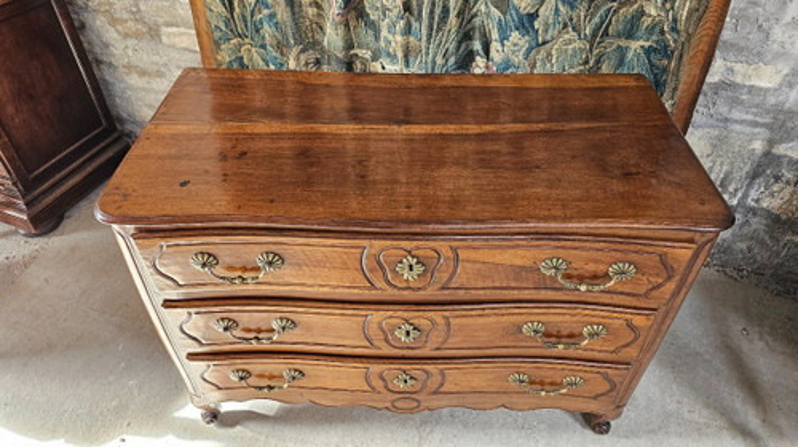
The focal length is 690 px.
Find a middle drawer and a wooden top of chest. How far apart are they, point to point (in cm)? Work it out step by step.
Middle drawer: at (412, 328), depth ≈ 156.7 cm
Wooden top of chest: at (414, 155), depth ≈ 147.7 cm
Gap in the image plane ≈ 38.0 cm
Depth gap = 156.7 - 147.7 = 9.0 cm
Straight-line distance = √(gap in the image plane² + depth gap²) = √(38.0² + 9.0²) = 39.1 cm
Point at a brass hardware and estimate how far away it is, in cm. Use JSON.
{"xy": [613, 273], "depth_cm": 141.2}
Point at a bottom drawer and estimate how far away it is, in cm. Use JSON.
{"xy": [412, 383], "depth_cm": 172.1}
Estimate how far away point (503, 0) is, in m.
1.82
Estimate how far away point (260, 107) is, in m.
1.62
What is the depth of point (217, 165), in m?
1.45
